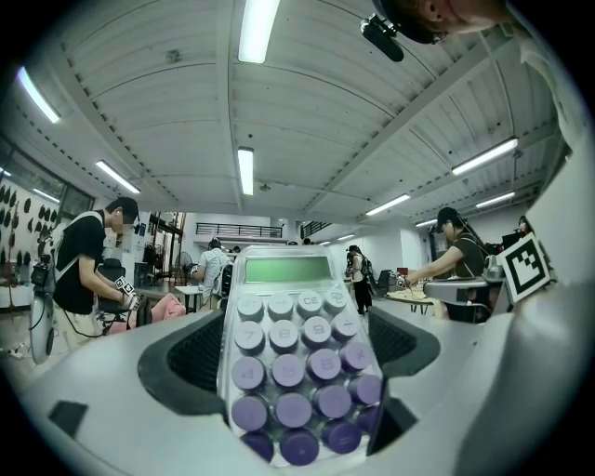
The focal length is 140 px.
I want the one farther from the camera, the spot at pixel (x=231, y=210) or the spot at pixel (x=363, y=218). the spot at pixel (x=363, y=218)
Tell me how far into the scene the spot at pixel (x=384, y=282) sits, measured from the camera. ~3.88 m
What depth would a depth sensor at the camera report for the spot at pixel (x=241, y=119)? ~1.37 m
In the actual world, the spot at pixel (x=363, y=218) is how far from the spot at pixel (x=231, y=210)? ~4.29 m
Depth estimate for the spot at pixel (x=178, y=191), please. ~2.84 m
